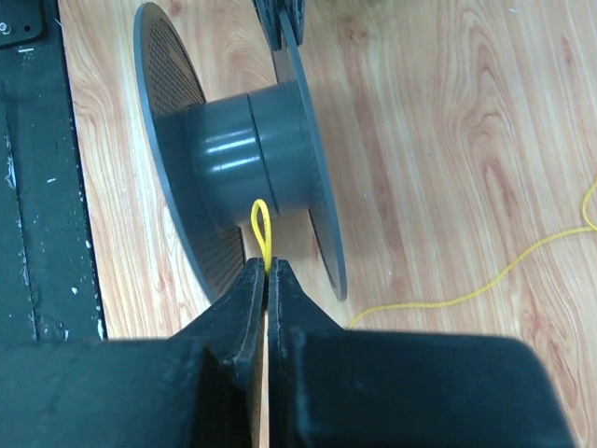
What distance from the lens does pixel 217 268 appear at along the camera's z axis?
0.677 ft

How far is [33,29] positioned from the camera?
0.361 meters

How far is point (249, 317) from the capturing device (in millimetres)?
89

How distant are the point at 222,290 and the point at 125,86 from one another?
0.853 feet

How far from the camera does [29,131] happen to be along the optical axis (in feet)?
1.179

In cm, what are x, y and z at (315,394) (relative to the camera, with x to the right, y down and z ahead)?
(0.1, 1.3, 3.2)

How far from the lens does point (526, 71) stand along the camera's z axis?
358 mm

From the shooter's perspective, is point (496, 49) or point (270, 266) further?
point (496, 49)

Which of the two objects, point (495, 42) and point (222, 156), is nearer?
point (222, 156)

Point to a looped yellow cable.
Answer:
(258,220)

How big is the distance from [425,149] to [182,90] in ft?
0.720

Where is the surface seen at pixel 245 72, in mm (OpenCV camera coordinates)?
(-49, -139, 363)

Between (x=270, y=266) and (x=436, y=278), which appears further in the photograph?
(x=436, y=278)

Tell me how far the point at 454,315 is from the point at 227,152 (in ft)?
0.799

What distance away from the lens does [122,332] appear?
0.350m

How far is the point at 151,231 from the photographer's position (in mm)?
355

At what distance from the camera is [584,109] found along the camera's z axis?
13.96 inches

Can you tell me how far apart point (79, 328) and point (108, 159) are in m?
0.158
